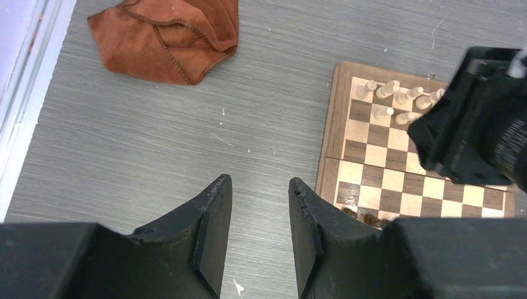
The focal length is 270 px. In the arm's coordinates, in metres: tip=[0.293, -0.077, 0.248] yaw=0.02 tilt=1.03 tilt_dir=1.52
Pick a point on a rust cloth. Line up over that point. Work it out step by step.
Rust cloth: at (168, 37)
Going straight down, the gripper lands at: (242, 189)
Gap right in the picture ≈ -0.101 m
Gap up in the picture ≈ 0.195 m
Picture right, in the arm's axes = (cos(yaw), sin(yaw)) = (cos(0.02), sin(0.02)) = (1.000, 0.020)
Picture up, in the arm's axes = (-sin(yaw), cos(yaw)) = (-0.020, 1.000)
Move = gap right * picture right + gap up * picture up = -0.101 * (1.000, 0.020) + 0.195 * (-0.020, 1.000) = (-0.105, 0.193) m
New position = tip + move = (0.293, -0.077) + (-0.105, 0.193) = (0.188, 0.116) m
Distance to move = sqrt((-0.105)^2 + 0.193^2) = 0.220 m
Already lined up (within 0.02 m)? 0.220 >= 0.02, so no
